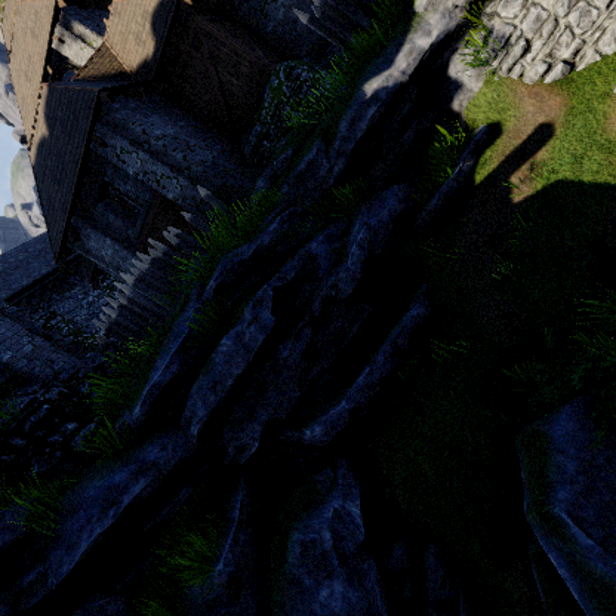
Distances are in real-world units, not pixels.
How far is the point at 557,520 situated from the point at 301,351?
4.83 meters

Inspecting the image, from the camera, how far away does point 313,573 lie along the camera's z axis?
275 inches

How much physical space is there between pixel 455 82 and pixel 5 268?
1073 inches

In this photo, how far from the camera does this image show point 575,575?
17.0ft

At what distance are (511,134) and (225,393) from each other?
308 inches

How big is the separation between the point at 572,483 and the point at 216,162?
1434 cm

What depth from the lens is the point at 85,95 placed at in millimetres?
15407

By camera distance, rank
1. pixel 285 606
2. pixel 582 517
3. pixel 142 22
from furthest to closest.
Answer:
pixel 142 22, pixel 285 606, pixel 582 517

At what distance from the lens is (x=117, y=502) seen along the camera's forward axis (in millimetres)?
7910

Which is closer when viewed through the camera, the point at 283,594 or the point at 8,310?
the point at 283,594

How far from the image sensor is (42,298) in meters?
28.3

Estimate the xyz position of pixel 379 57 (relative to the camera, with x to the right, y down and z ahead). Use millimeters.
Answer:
(1566, -5372, 10113)

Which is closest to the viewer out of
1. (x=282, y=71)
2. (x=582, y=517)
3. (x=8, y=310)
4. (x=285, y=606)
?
(x=582, y=517)

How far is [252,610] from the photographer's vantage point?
24.9ft

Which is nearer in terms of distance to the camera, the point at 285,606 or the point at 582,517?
the point at 582,517

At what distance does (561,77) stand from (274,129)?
9.76m

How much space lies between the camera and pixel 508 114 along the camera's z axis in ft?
32.3

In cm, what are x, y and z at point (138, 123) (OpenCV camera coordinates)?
(-538, -590, 1563)

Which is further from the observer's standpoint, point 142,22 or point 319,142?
point 142,22

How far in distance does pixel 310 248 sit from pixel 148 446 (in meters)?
4.66

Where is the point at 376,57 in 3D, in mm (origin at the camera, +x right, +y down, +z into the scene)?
(1532, -5476, 10312)

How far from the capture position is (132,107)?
53.2 feet

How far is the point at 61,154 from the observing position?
1715 cm
